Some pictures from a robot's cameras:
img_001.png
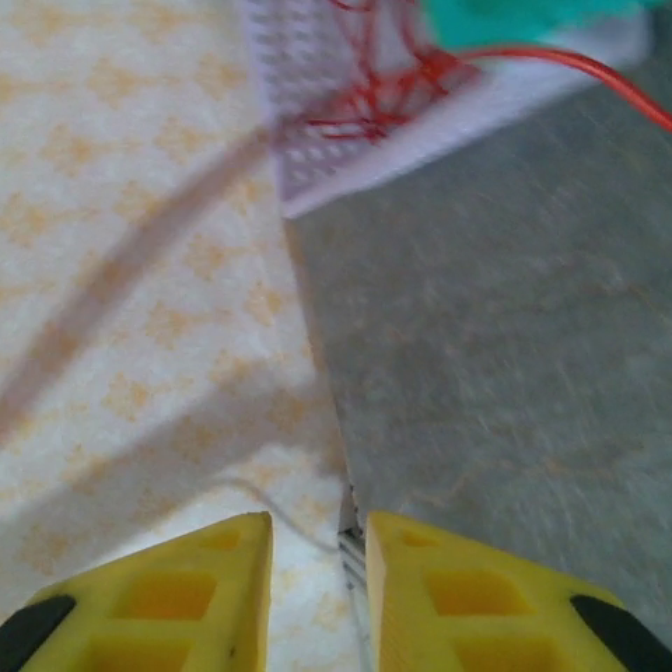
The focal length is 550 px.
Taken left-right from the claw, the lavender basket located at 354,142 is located 26 mm right.
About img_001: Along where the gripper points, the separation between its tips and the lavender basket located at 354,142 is 366 mm.
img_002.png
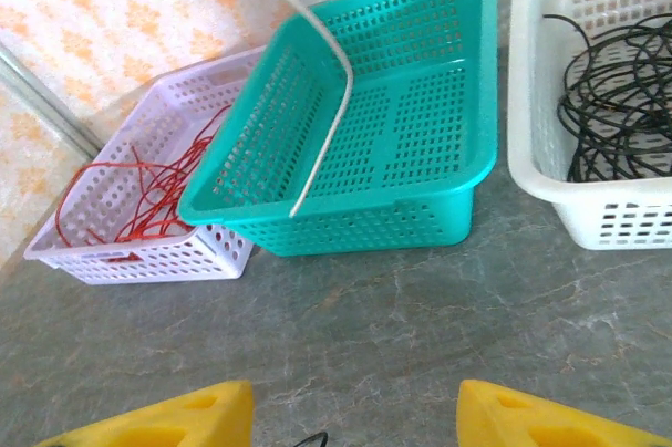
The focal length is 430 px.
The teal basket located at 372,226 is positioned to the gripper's right.
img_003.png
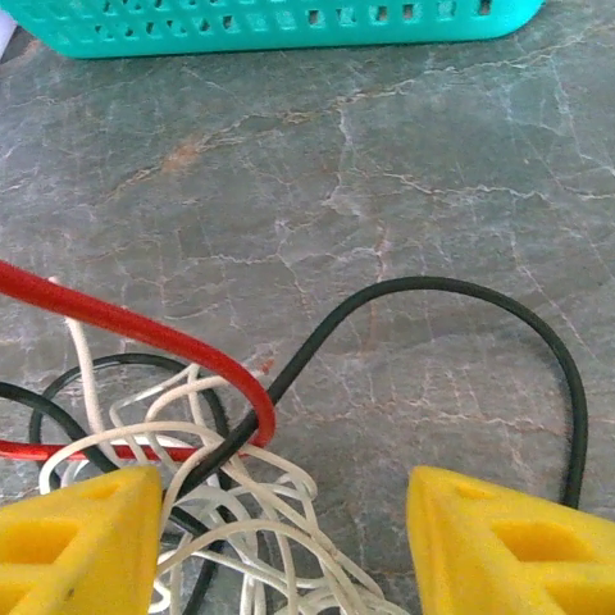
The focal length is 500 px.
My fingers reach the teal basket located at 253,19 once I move 11 mm left, 85 mm up and 130 mm forward.
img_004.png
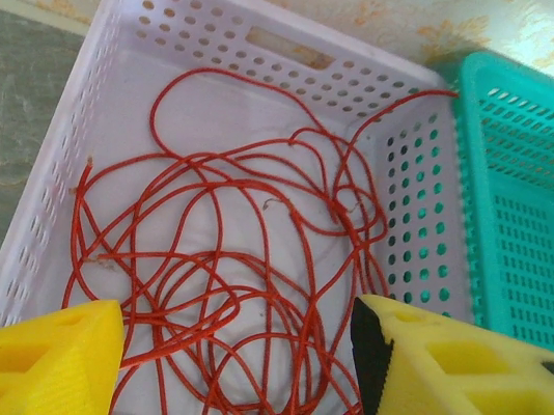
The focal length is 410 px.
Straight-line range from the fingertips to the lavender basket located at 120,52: 253 mm.
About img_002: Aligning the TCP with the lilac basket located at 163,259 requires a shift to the left.
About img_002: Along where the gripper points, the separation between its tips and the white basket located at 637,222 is 170 mm.
